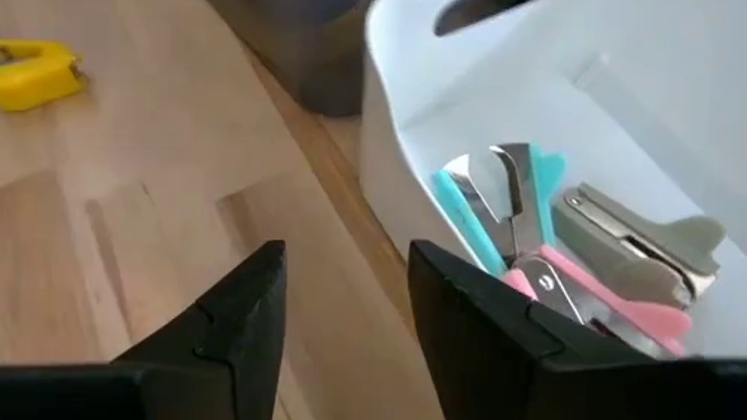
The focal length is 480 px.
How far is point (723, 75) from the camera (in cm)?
17.7
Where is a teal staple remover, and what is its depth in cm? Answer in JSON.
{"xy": [534, 169], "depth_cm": 18.1}
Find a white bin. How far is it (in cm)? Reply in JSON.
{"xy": [615, 73], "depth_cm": 21.4}
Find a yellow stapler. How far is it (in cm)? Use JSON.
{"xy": [36, 76], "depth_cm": 20.4}
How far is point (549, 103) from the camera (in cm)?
22.6
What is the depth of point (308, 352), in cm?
17.2
